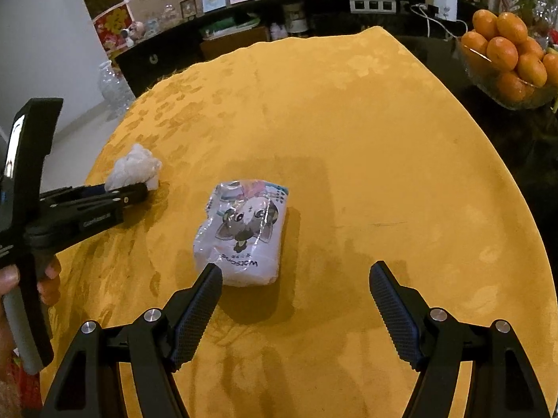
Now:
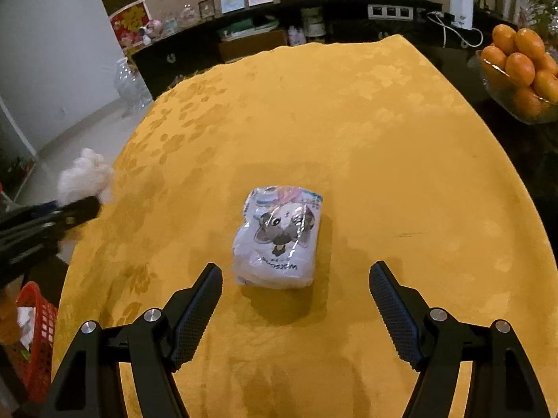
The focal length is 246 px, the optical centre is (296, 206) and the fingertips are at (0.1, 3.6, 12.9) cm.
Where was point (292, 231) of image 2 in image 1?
[254, 226]
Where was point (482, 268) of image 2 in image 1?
[466, 259]
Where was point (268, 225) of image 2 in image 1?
[232, 221]
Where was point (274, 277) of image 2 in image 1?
[236, 275]
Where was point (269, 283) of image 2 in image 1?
[231, 281]
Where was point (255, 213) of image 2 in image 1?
[218, 210]
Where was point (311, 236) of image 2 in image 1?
[274, 230]
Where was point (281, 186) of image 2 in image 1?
[245, 180]
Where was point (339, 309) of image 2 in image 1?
[310, 307]
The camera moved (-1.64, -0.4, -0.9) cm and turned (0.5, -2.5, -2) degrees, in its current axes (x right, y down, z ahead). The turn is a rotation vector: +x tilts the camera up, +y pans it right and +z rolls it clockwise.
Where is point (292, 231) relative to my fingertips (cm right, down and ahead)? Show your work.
Match in image 1: (254, 226)
Lens distortion: small
Corrected for the turn = (254, 226) rotated by (-0.5, 2.5, 2) degrees = (264, 227)
Parallax in x = 264 - 292 = -28 px
Pixels from centre = 264 - 296 = -32 px
Depth = (focal length * move right - pixels from centre * move ahead) / parallax = (246 * (-1.64) - (-32) * (-0.9)) / (-28) = (-403.44 - 28.8) / (-28) = -432.24 / (-28) = 15.4 cm
Right of the camera = (x - centre x) * depth / focal length = (292 - 296) * 15.4 / 246 = -0.3 cm
Down from the camera = (y - centre y) * depth / focal length = (231 - 206) * 15.4 / 246 = 1.6 cm
Offset = (right, down, depth) - fingertips = (-0.3, 1.6, 15.4) - (0.1, 3.6, 12.9) = (-0.4, -2.0, 2.5) cm
Between the fingers? no
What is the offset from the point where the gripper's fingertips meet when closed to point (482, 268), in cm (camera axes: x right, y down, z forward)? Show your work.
Match in image 1: (466, 259)
Lens distortion: too large to triangulate
Depth ≈ 13.9 cm
Right of the camera ≈ 13.8 cm
Down from the camera ≈ 4.6 cm
Offset = (right, down, depth) - fingertips = (13.8, 4.6, 13.9) - (0.1, 3.6, 12.9) = (13.7, 1.0, 1.0) cm
Between the fingers? no
